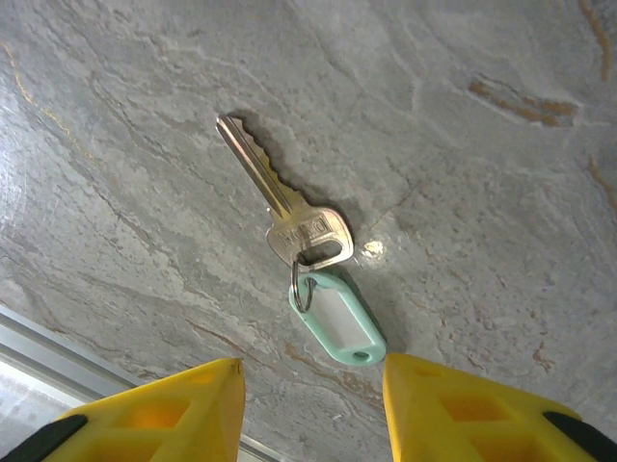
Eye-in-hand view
how far to strafe and how far to raise or lower to aim at the silver key @ (284, 207)
Reply in plain English.
You'd go 8 millimetres to the left and 32 millimetres up.

For alignment with the mint-green tag @ (337, 318), what lateral step should the arm take? Reply in plain English.
9 millimetres to the right or so.

What is the forward (approach-axis) distance from the jaw tips to the silver key @ (284, 207)? Reply in plain English.
Still 30 millimetres.

